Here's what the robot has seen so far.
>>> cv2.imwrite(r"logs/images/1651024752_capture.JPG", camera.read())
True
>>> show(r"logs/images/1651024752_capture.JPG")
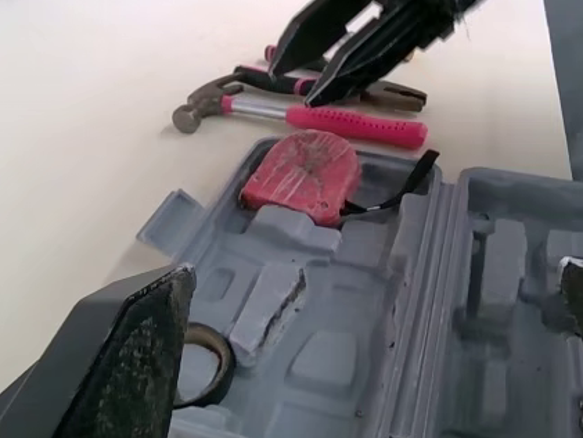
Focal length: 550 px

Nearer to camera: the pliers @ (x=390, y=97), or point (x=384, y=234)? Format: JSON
{"answer": "point (x=384, y=234)"}

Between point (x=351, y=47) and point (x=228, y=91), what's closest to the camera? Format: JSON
{"answer": "point (x=351, y=47)"}

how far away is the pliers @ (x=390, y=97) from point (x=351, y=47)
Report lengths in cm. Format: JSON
{"answer_cm": 13.8}

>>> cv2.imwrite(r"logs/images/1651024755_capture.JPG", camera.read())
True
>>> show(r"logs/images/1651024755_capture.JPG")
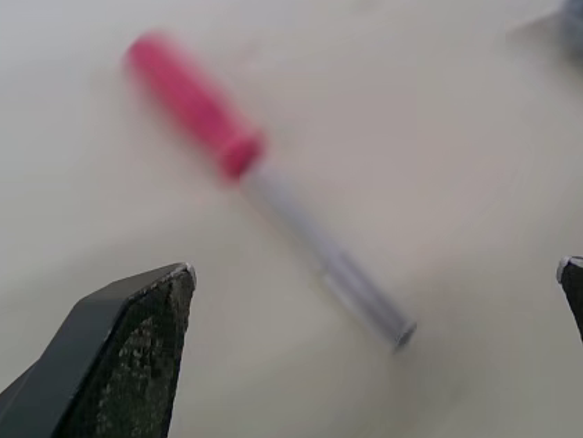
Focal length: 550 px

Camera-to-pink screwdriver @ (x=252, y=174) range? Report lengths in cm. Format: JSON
{"answer_cm": 18.0}

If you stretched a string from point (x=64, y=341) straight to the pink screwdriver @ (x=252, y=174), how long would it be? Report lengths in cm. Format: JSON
{"answer_cm": 11.6}

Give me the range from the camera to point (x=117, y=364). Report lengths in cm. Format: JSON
{"answer_cm": 6.9}

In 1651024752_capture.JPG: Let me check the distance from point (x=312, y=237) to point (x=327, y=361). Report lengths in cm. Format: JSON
{"answer_cm": 7.3}

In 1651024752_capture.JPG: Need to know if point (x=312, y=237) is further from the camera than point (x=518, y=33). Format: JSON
{"answer": false}

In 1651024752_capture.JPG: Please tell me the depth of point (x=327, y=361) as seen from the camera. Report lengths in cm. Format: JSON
{"answer_cm": 22.4}

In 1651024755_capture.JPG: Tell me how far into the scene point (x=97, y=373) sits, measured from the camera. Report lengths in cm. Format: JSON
{"answer_cm": 6.4}

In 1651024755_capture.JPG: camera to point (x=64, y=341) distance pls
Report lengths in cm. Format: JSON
{"answer_cm": 6.9}

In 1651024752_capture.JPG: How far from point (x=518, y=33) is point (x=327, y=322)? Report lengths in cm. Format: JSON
{"answer_cm": 39.4}

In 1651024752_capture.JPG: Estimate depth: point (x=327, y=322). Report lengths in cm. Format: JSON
{"answer_cm": 24.0}

